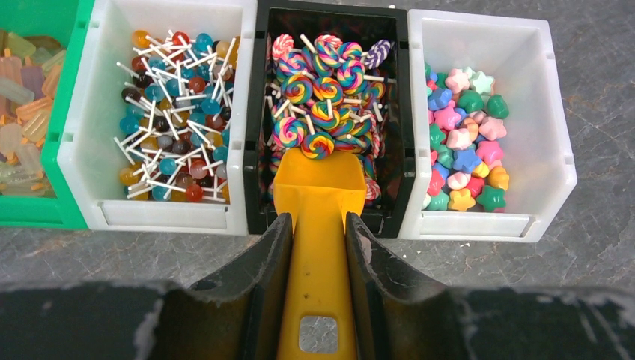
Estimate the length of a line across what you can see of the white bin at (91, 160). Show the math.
Real span ≈ 12.0 cm
Opposite edges: (69, 110), (245, 118)
Span in the image = √((245 − 69)² + (118 − 110)²) = 176 px
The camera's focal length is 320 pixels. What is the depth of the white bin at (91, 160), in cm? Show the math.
Distance = focal length × real span / span in the image = 320 × 12.0 / 176 = 21.8 cm
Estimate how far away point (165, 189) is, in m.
0.261
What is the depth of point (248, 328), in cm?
6.0
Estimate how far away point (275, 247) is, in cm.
10.3
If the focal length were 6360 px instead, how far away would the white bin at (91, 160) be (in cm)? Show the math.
Distance = focal length × real span / span in the image = 6360 × 12.0 / 176 = 433.6 cm
